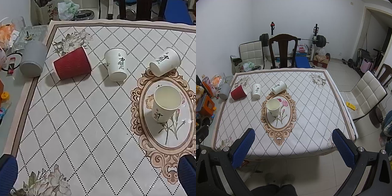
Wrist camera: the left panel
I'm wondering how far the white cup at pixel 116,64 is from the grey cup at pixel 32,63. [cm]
27cm

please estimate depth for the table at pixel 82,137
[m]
The camera is 0.51m from the table at pixel 82,137.

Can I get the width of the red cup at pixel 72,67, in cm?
About 11cm.

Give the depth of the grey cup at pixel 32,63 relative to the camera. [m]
It's about 0.59m away.

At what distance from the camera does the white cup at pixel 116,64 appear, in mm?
Close to 583mm.

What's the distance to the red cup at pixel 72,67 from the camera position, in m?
I'd say 0.59m.

